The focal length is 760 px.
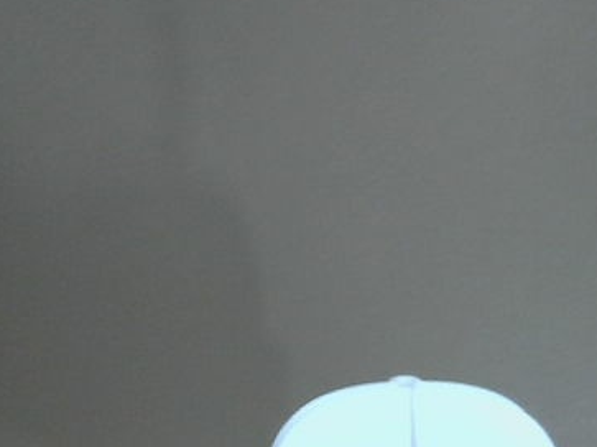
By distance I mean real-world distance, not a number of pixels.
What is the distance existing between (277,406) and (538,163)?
0.407ft

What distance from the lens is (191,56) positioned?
0.817 feet

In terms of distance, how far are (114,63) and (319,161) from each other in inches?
2.81

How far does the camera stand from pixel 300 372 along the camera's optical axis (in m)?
0.259

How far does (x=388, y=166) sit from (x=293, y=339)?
0.219ft

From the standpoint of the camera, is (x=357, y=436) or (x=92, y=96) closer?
(x=357, y=436)

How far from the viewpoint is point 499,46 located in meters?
0.260

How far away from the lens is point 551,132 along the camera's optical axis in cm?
26.4

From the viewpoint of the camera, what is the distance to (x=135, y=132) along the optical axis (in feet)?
0.815

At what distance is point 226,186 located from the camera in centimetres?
25.3

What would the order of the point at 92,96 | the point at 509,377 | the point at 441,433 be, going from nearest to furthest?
the point at 441,433 → the point at 92,96 → the point at 509,377

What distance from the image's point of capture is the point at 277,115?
253 mm

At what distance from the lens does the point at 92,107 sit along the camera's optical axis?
247mm

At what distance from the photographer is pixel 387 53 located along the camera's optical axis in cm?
25.6

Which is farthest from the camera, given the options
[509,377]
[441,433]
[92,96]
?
[509,377]

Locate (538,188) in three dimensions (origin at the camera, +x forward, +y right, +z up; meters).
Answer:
(0.264, 0.085, 0.013)

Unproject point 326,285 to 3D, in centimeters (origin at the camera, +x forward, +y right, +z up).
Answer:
(25.8, 1.0, -2.1)

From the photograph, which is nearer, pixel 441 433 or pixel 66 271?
pixel 441 433

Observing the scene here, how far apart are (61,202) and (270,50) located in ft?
0.270

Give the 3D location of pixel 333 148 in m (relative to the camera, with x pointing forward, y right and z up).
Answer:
(0.255, 0.012, 0.025)

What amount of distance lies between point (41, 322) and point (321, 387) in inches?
3.67

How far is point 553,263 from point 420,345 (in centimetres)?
5.6
